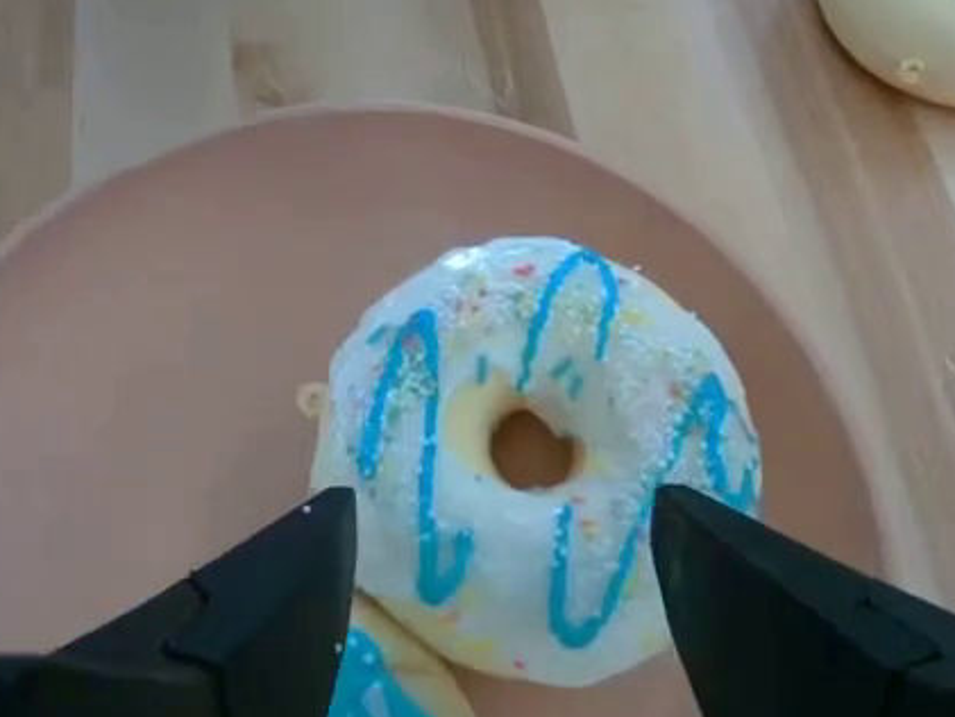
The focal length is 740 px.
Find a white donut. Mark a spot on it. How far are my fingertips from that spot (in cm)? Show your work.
Where the fingertips would meet: pixel (511, 525), depth: about 11.0 cm
White donut: pixel (531, 330), depth: about 12.7 cm
Forward = object depth - fingertip depth = 12.7 - 11.0 = 1.7 cm
Right of the fingertips: about 0.5 cm
Down from the fingertips: about -3.1 cm
Total distance = sqrt(forward^2 + right^2 + down^2) = sqrt(1.7^2 + 0.5^2 + (-3.1)^2) = 3.6 cm
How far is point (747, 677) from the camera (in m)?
0.080
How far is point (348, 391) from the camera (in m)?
0.126
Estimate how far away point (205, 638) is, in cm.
6.3
